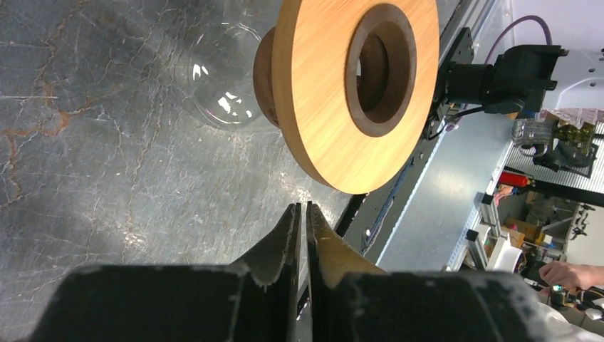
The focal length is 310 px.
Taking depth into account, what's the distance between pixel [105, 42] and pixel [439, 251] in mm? 714 mm
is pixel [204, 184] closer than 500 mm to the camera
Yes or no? yes
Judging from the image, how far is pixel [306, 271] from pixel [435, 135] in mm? 319 mm
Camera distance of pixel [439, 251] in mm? 698 mm
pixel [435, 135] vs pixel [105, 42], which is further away pixel [435, 135]
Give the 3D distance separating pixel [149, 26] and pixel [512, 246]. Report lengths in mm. 1154 mm
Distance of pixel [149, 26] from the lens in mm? 202 mm
